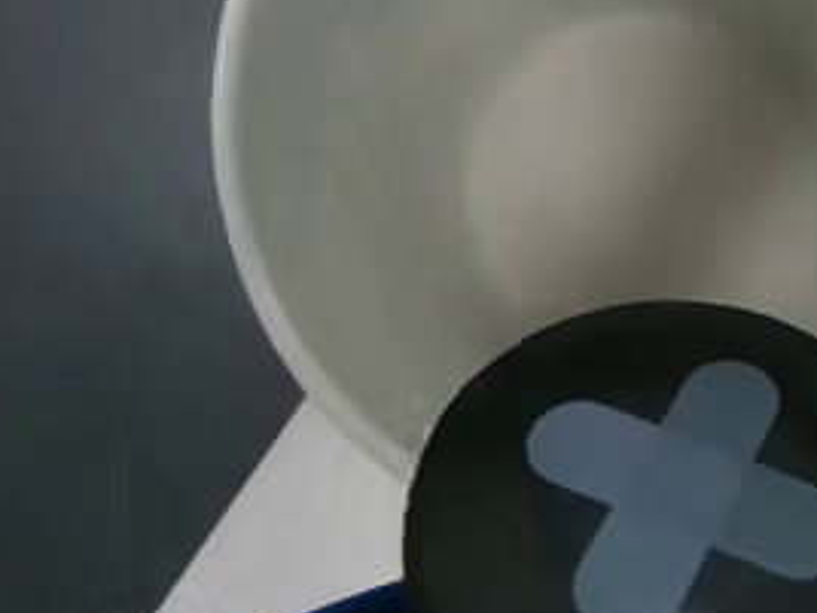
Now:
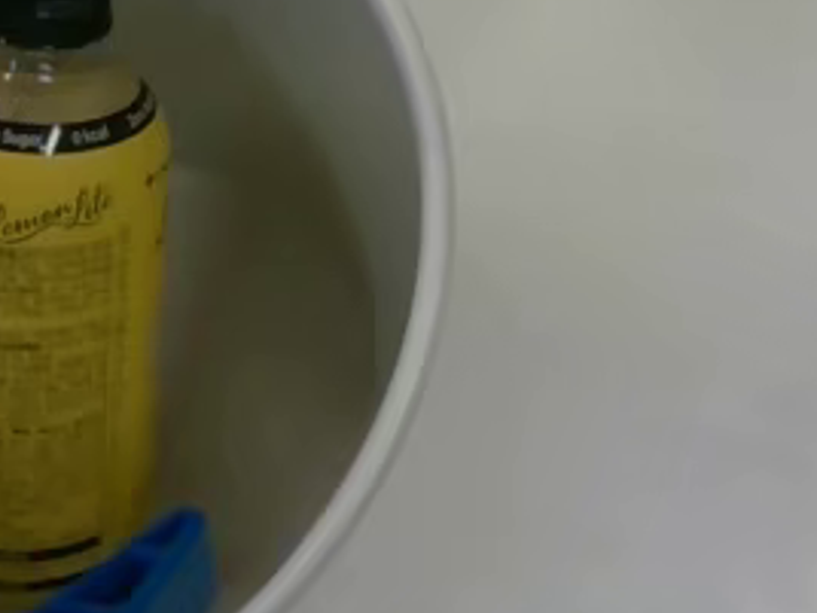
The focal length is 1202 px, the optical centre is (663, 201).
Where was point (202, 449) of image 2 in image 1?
[676, 261]
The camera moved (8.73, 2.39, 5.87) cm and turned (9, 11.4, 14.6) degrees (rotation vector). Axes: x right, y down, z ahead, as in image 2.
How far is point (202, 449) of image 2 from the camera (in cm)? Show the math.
In image 1: (676, 261)
Lens distortion: small
With the camera's turn undone = (676, 261) rotated by (-9, -11.4, -14.6) degrees = (474, 480)
Shift in x = 474 − 202 = 272 px
Pixels from centre = 474 − 663 = -189 px
Depth = (focal length × move right − pixels from centre × move ahead) / shift = (1202 × 8.73 − (-189) × 5.87) / 272 = (10493.46 − (-1109.43)) / 272 = 11602.89 / 272 = 42.7 cm
